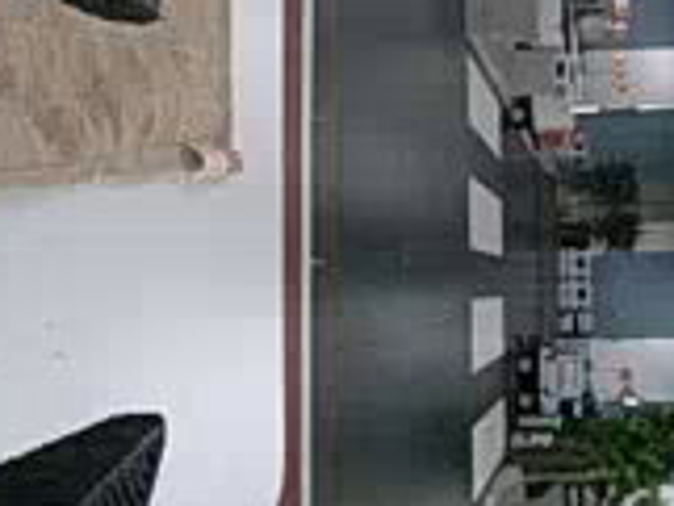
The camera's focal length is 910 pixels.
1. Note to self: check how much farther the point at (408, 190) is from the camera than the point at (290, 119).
by 5.7ft
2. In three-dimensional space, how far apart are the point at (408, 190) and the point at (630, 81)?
Best guess: 17.5ft.
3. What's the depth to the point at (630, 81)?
That's 30.1ft.
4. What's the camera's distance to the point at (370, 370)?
13.3ft from the camera.
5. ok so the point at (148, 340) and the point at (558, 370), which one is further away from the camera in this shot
The more distant is the point at (558, 370).
